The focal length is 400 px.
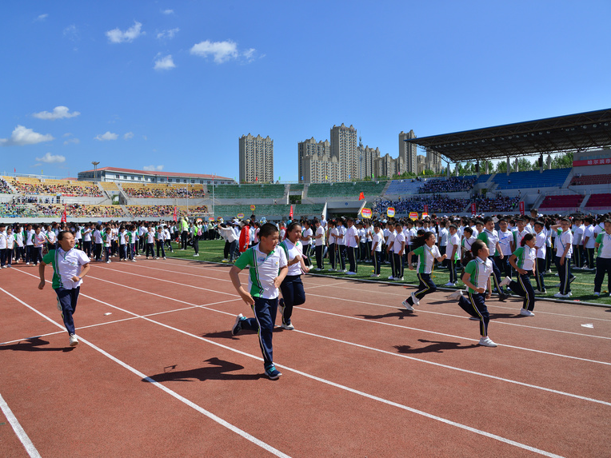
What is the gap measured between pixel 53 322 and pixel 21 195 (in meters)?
56.1

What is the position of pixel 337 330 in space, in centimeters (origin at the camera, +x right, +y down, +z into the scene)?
(61, 195, 763)

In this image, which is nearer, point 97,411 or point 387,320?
point 97,411

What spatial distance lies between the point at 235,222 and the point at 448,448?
2087 cm

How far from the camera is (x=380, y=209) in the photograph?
185ft

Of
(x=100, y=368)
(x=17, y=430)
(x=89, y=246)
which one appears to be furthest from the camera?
(x=89, y=246)

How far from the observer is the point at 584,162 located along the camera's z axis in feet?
148

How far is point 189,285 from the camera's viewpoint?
42.1 ft

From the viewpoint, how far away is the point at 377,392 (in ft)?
16.0

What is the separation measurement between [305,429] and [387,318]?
491cm

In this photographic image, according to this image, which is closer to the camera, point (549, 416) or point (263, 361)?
point (549, 416)

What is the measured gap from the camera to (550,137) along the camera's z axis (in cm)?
4194

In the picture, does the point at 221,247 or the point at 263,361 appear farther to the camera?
the point at 221,247

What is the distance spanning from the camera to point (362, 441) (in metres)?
3.79

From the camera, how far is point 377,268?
14.7 m

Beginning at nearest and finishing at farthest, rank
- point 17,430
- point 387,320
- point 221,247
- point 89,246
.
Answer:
point 17,430, point 387,320, point 89,246, point 221,247

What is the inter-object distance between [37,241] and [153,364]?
16815 mm

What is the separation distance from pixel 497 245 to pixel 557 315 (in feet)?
6.40

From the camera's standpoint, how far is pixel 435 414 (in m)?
4.34

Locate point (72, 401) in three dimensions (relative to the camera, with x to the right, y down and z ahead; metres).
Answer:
(-2.75, 2.04, 4.58)

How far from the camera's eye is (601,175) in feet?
144

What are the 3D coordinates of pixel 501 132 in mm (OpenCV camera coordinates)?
(20134, -9974, 41655)

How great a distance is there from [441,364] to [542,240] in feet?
21.2
